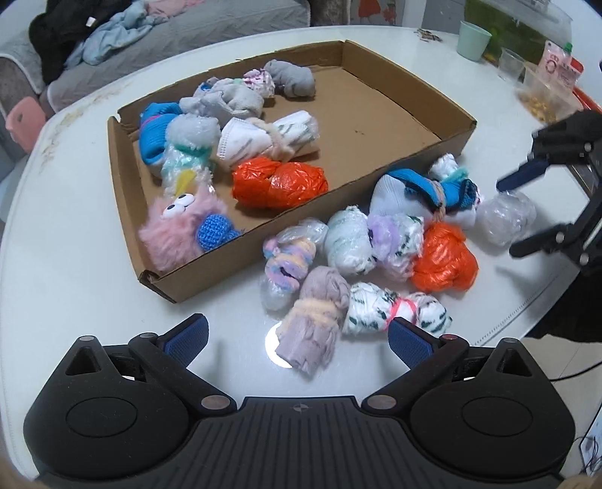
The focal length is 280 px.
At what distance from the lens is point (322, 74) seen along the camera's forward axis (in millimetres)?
310

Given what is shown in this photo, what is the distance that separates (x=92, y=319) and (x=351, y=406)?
0.209 metres

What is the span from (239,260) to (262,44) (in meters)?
0.418

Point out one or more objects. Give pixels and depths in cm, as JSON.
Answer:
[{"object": "white table", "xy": [94, 293], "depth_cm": 18.2}, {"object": "shallow brown cardboard tray", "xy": [376, 113], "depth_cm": 27.1}]

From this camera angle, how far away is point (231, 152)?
19.8 centimetres

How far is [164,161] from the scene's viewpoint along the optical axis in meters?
0.192

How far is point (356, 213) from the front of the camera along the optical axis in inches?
6.82

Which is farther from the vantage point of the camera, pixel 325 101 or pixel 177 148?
pixel 325 101

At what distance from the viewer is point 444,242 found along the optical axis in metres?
0.163

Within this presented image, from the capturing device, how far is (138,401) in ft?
0.177

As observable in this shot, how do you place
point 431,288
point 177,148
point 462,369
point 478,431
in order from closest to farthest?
point 478,431 < point 462,369 < point 431,288 < point 177,148

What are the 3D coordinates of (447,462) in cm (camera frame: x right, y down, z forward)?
(2.9, 4.0, 3.8)

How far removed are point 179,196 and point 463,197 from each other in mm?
197

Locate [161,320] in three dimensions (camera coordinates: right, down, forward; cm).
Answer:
(-9.6, 4.5, 17.5)

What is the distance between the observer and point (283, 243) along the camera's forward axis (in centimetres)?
16.8

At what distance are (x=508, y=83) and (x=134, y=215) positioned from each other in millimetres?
666

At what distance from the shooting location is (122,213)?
15.7 cm

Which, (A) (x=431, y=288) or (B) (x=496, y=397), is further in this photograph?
(A) (x=431, y=288)
